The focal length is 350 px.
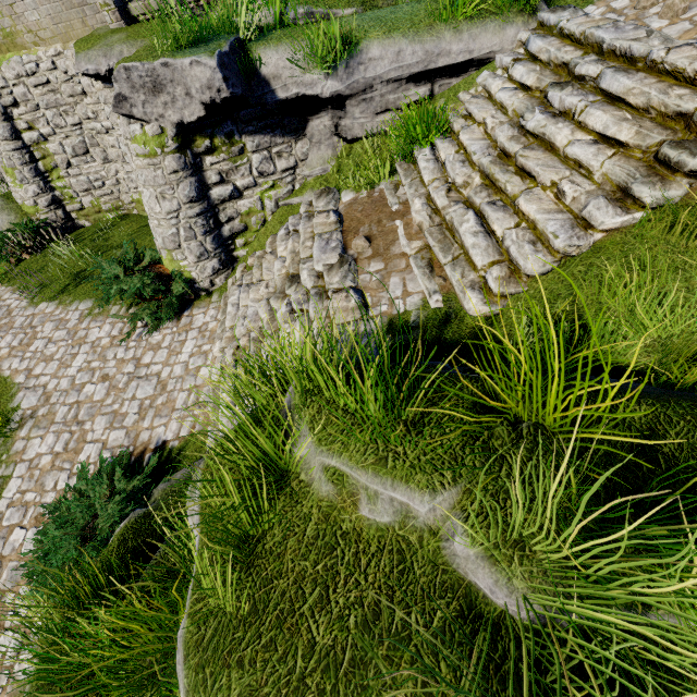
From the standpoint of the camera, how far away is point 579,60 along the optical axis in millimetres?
4438

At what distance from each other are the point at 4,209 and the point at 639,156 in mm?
17386

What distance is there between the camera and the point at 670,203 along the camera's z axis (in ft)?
10.7

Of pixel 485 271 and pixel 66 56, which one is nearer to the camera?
pixel 485 271

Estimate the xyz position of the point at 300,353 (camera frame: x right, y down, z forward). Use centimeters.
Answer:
(-33, 3, 237)

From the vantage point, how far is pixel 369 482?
1978 mm

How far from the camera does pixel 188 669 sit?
1.82 m

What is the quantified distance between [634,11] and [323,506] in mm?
7151

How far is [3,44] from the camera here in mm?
9727

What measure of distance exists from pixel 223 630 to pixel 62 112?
14550mm

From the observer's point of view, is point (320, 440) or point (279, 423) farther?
point (279, 423)

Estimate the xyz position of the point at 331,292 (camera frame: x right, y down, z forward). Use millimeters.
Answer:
(-246, -818, 5082)

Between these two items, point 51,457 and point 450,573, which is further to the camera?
point 51,457

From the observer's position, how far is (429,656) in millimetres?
1537

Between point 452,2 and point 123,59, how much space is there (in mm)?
5621

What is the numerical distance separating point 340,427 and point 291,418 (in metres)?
0.56

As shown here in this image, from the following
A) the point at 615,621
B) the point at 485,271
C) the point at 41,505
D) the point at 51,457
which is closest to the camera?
the point at 615,621

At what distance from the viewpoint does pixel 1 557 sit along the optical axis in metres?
5.68

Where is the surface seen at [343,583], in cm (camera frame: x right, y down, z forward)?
(-3, 122, 180)

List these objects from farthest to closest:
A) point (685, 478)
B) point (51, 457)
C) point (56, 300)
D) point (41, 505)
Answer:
point (56, 300), point (51, 457), point (41, 505), point (685, 478)

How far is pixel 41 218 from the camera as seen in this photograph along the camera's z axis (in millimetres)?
12094

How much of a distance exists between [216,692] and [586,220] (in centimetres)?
471

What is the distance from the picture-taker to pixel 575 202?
12.4ft
